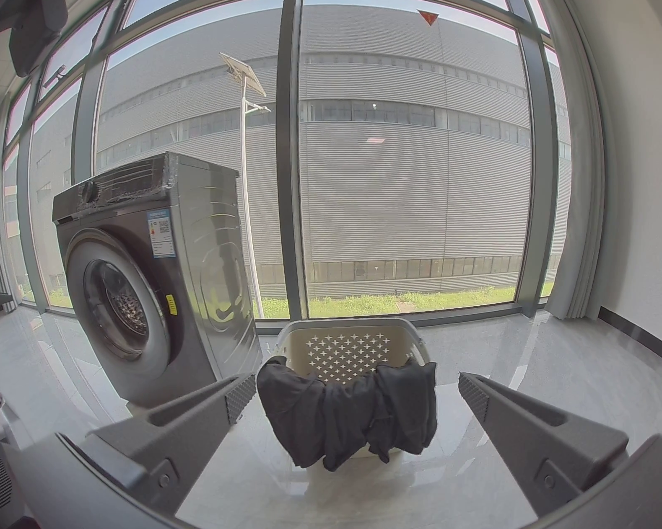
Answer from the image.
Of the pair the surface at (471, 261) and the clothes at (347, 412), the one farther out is the surface at (471, 261).
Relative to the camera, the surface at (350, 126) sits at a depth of 37 in.
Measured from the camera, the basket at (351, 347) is 26 in away.
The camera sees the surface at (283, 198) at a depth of 36 in.
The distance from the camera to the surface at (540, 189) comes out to 37 in.
